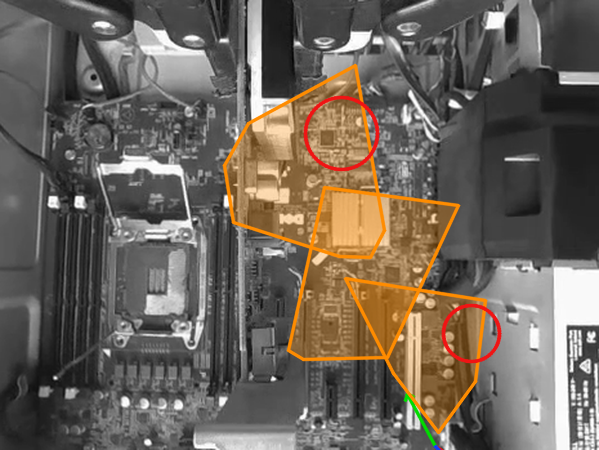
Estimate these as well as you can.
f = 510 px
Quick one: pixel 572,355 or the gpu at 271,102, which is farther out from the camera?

That would be pixel 572,355.

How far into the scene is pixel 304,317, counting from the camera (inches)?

Around 15.0 in.

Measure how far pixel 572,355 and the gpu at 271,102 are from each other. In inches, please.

Roughly 8.0 in in a straight line.

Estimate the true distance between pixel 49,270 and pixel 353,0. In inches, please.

Looks like 14.8 in.

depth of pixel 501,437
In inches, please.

It's roughly 12.3 in from the lens.

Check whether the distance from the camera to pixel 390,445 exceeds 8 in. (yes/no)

yes

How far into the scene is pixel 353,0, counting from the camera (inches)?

The depth is 3.5 in.

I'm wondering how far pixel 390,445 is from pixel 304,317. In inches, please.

Approximately 4.6 in.

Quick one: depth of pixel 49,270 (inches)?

I'd estimate 15.6 in.

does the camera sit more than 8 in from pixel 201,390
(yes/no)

yes

